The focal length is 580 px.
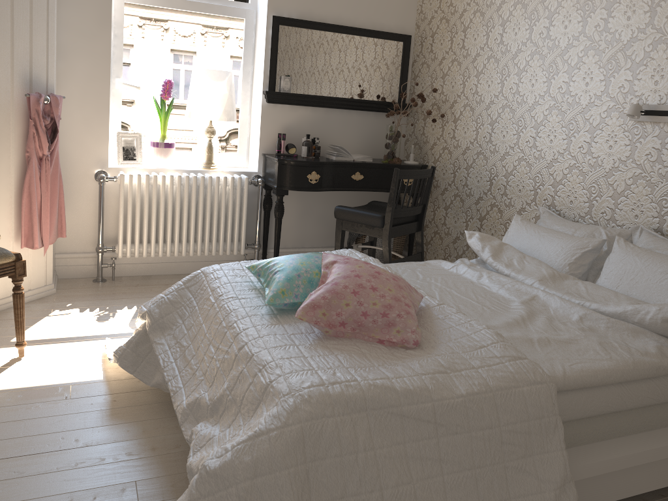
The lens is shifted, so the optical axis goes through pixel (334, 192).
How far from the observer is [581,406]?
1.58 metres

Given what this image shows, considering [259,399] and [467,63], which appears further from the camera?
[467,63]

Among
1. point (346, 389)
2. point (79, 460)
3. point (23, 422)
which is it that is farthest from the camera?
point (23, 422)

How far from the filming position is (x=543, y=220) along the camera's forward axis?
282cm

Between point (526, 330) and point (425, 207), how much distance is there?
1.70m

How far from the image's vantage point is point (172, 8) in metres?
3.78

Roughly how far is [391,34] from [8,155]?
258 centimetres

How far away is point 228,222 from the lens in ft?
12.3

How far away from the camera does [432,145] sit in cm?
399

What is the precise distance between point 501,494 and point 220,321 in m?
0.94

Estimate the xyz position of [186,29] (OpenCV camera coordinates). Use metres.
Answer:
(-0.98, -1.09, 3.84)

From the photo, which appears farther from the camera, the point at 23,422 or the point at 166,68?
the point at 166,68

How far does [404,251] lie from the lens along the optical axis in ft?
14.1

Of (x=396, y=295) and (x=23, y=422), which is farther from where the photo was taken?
(x=23, y=422)

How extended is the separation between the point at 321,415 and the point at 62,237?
278cm

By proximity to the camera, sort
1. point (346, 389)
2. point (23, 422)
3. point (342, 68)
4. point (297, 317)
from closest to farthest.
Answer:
point (346, 389) < point (297, 317) < point (23, 422) < point (342, 68)

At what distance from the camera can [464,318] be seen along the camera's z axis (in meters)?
1.76

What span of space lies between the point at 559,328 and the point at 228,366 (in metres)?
1.07

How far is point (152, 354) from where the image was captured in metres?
2.18

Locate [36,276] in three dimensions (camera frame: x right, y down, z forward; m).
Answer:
(-1.63, 0.46, 3.15)

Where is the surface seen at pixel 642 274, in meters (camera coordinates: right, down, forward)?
(1.13, 0.30, 2.10)

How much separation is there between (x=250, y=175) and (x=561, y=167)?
199cm

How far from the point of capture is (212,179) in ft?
12.1
